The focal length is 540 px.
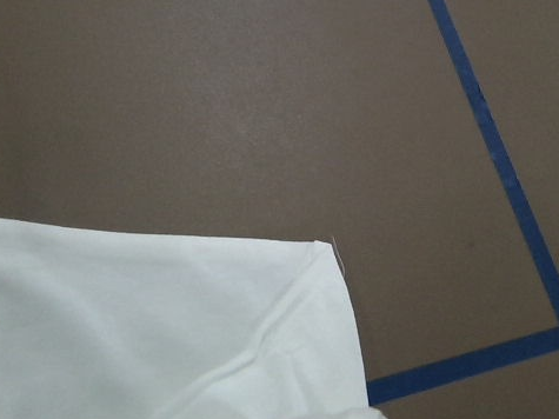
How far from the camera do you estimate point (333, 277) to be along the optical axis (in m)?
0.252

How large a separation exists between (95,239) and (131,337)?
0.046 m

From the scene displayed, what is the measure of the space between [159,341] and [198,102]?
0.383 feet

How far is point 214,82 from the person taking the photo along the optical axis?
10.93 inches

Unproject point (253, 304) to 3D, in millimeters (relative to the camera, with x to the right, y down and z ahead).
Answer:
(-11, 42, 244)

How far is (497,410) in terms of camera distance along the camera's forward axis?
9.58 inches

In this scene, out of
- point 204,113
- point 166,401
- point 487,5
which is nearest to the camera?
point 166,401

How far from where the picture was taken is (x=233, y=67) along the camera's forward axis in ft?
0.924

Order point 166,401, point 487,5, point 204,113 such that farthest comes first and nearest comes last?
point 487,5 → point 204,113 → point 166,401

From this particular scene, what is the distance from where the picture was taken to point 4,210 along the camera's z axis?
0.243 meters

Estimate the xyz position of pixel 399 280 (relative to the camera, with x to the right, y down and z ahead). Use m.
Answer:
(0.056, 0.033, 0.257)

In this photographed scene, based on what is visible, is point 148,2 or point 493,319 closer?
point 493,319

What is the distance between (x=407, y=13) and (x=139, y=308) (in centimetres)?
21.8

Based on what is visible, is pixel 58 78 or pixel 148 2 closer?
pixel 58 78

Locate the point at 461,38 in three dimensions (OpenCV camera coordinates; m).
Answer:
(0.105, -0.099, 0.308)

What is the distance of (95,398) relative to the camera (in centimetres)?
22.3

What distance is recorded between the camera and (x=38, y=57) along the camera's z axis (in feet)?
0.882

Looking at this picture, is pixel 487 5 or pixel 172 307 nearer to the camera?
pixel 172 307

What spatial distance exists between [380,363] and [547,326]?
3.35 inches

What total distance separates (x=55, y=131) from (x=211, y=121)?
7.3 centimetres

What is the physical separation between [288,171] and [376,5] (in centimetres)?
11.8

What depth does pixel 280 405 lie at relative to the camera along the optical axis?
224mm

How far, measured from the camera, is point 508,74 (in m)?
0.304
